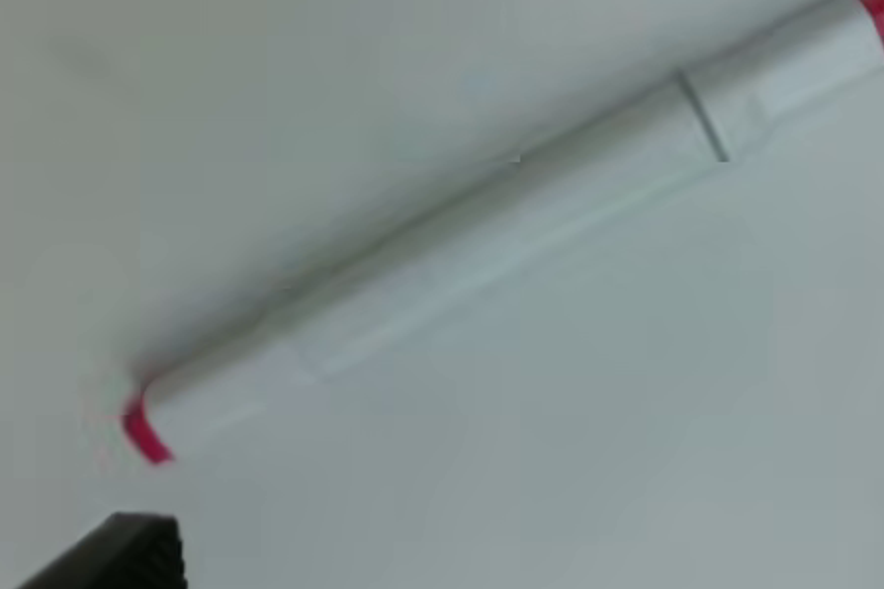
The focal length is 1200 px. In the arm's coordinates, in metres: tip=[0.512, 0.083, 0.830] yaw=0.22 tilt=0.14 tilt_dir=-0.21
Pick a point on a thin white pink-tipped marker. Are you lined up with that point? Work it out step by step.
Thin white pink-tipped marker: at (517, 218)
Where the gripper would land: (468, 157)
Error right in the picture: about 0.009 m
Error up in the picture: about -0.012 m
Picture right, in the arm's axes = (cos(yaw), sin(yaw)) = (cos(0.22), sin(0.22)) = (0.976, 0.218)
Picture up, in the arm's axes = (-sin(yaw), cos(yaw)) = (-0.218, 0.976)
Move = error right * picture right + error up * picture up = 0.009 * (0.976, 0.218) + (-0.012) * (-0.218, 0.976) = (0.011, -0.010) m
New position = tip + move = (0.512, 0.083) + (0.011, -0.010) = (0.523, 0.073) m
Length of the move = sqrt(0.011^2 + (-0.010)^2) = 0.015 m
Lined up (within 0.02 m)? 0.015 < 0.02, so yes
